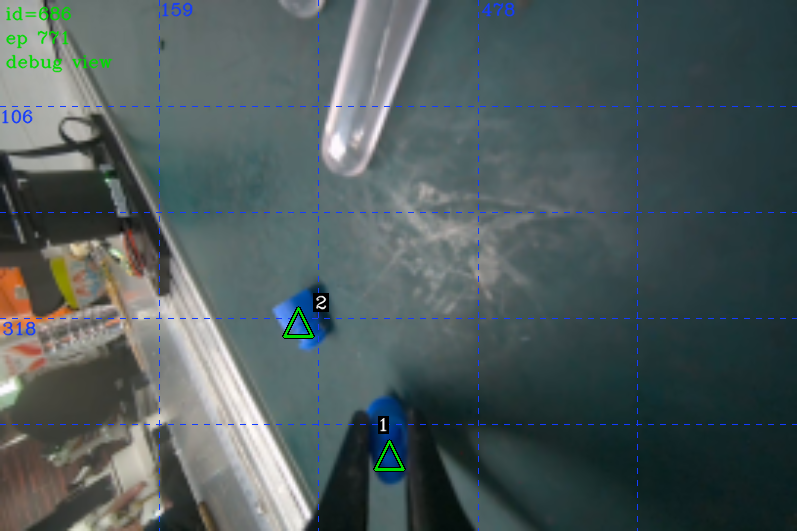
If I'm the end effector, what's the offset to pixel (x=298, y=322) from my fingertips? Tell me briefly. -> 0.032m to the left, 0.017m up and 0.028m forward.
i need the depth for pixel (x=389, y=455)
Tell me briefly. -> 0.084m from the camera.
